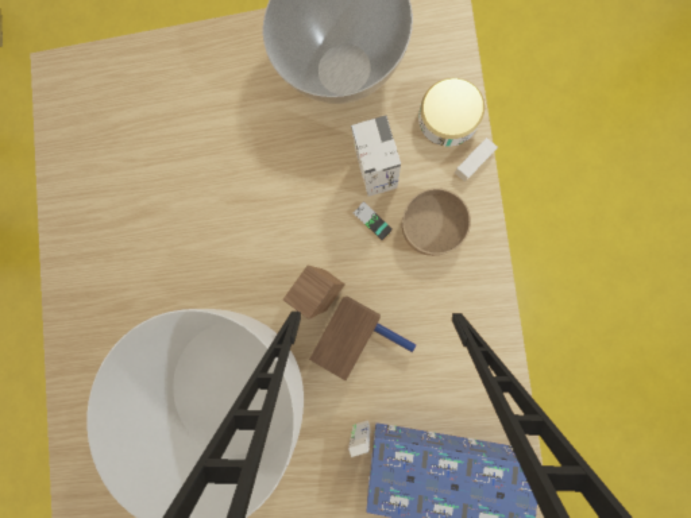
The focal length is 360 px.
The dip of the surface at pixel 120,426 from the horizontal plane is 84 deg.
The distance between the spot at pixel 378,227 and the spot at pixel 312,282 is 15.9cm.
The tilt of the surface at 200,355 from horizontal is 0 deg.
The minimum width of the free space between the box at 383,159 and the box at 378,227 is 1.1cm.
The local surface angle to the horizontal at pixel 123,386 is 83 deg.
